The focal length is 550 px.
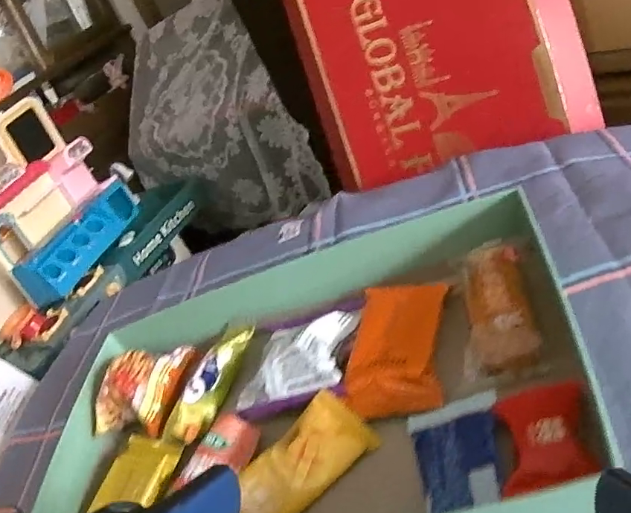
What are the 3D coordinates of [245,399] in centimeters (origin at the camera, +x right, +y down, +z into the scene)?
(-5.1, 9.8, 37.8)

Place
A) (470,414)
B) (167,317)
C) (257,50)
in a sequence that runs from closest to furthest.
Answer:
1. (470,414)
2. (167,317)
3. (257,50)

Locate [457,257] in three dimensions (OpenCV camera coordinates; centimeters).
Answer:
(10.4, 0.0, 39.9)

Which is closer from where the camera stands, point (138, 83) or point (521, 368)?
point (521, 368)

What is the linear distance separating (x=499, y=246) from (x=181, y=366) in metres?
0.268

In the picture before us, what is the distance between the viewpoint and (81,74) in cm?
135.3

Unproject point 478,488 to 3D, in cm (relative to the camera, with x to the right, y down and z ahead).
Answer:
(7.8, 11.3, 24.6)

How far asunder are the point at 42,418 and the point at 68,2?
3.864 feet

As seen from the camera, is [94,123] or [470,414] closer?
[470,414]

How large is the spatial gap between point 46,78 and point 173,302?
0.916 m

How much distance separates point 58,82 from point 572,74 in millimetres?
1230

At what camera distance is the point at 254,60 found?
103.8cm

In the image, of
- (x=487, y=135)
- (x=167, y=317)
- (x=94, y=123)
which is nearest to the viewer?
(x=167, y=317)

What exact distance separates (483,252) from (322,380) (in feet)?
0.464

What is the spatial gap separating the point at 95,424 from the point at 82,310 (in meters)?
0.519

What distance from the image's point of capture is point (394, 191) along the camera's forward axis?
22.79 inches

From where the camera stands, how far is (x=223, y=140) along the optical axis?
3.682ft

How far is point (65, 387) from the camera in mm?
595

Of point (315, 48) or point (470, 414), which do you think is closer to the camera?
point (470, 414)

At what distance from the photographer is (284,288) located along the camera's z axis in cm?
44.2

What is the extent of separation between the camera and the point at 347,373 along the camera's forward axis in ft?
1.138

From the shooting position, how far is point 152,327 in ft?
1.575

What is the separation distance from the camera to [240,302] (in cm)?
45.5
